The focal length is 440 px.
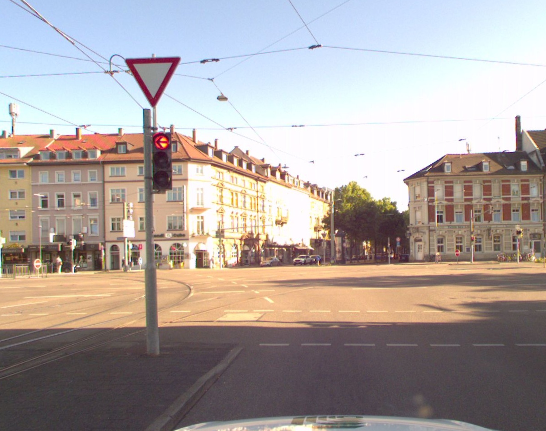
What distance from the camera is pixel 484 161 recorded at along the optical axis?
55511 millimetres

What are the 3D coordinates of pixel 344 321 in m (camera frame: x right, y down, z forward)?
(1.51, 2.17, 8.77)

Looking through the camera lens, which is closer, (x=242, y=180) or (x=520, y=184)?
(x=520, y=184)

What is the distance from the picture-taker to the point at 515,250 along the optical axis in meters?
54.1

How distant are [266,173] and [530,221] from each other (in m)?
43.3

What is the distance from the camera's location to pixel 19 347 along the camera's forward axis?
7.32 m

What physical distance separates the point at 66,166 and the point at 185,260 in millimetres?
20321

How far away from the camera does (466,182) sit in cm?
5537

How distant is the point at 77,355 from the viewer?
255 inches

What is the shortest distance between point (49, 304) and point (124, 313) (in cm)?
435

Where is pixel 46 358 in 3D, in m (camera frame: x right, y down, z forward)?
(-3.11, 1.99, 6.39)

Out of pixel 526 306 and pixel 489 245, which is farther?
pixel 489 245

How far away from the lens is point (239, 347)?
6.91m

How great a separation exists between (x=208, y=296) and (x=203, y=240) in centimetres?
4580

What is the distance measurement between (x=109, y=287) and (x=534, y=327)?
1800 centimetres

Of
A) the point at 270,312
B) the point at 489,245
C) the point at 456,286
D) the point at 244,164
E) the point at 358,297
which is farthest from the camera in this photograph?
the point at 244,164

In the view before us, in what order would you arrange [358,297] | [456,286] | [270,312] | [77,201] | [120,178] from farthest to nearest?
[77,201], [120,178], [456,286], [358,297], [270,312]

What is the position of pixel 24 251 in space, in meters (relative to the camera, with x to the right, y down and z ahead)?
(-32.09, 4.94, 61.51)

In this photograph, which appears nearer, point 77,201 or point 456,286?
point 456,286

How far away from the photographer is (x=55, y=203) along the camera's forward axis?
62492 millimetres

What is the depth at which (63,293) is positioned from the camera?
1800 cm

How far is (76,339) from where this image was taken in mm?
7828

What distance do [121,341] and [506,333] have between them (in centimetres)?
668
